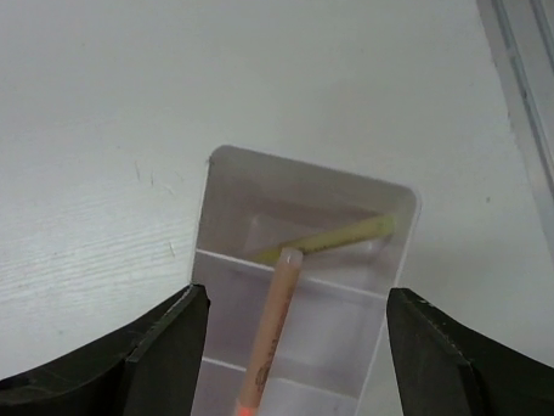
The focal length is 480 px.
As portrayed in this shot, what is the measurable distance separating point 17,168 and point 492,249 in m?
0.35

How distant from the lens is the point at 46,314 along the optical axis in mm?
336

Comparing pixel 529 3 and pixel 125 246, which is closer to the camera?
pixel 125 246

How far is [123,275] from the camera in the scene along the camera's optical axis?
33.9 cm

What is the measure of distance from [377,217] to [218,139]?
147mm

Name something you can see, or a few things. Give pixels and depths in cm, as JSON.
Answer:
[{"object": "bin", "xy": [305, 178], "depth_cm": 23.7}, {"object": "orange pen", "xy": [265, 348], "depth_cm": 22.3}]

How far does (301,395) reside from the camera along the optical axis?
12.22 inches

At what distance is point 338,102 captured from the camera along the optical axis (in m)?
0.36

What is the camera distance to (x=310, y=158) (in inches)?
13.71

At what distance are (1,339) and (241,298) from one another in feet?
0.56

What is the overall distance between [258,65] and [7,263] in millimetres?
233

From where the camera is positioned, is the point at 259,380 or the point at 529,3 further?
the point at 529,3

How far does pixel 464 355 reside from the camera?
0.09 metres

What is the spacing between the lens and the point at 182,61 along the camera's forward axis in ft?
1.22

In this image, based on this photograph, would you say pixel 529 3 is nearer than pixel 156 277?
No

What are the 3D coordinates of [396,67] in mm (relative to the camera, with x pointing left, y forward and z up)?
(-90, 360, 105)

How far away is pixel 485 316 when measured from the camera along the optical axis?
12.42 inches

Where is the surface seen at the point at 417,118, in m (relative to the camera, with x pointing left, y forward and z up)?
(-0.103, 0.350, 0.065)
